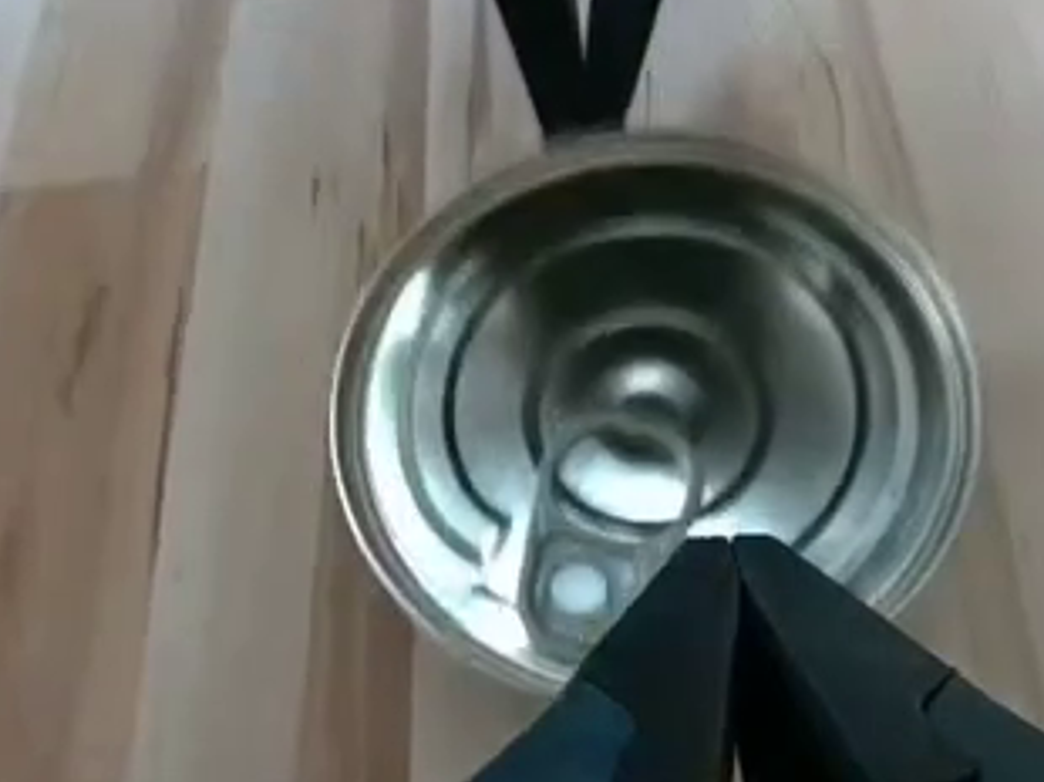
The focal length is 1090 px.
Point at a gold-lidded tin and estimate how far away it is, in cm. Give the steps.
Pixel: (651, 325)
Edges: (333, 464), (961, 325)
Apparent size = sqrt((961 - 333)^2 + (464 - 325)^2) = 643 px
Physical size: about 8.6 cm
Distance = focal length * physical size / apparent size = 1090 * 8.6 / 643 = 14.6 cm
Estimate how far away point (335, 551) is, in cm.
18.4
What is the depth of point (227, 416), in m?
0.20
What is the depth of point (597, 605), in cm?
13.8
